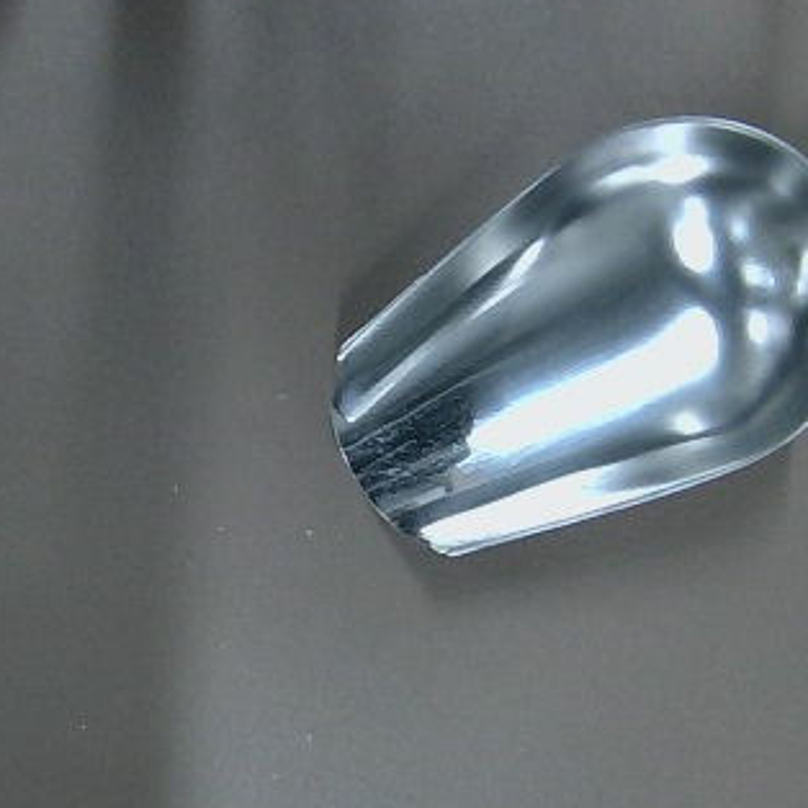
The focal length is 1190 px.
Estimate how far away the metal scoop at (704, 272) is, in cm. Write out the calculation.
Physical span: about 9.3 cm
Endpoints: (647, 125), (772, 449)
Span in the image = sqrt((772 - 647)^2 + (449 - 125)^2) = 347 px
Depth = focal length * physical span / span in the image = 1190 * 9.3 / 347 = 31.9 cm
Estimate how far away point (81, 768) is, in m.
0.37
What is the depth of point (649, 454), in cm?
33.3
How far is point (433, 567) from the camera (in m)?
0.36
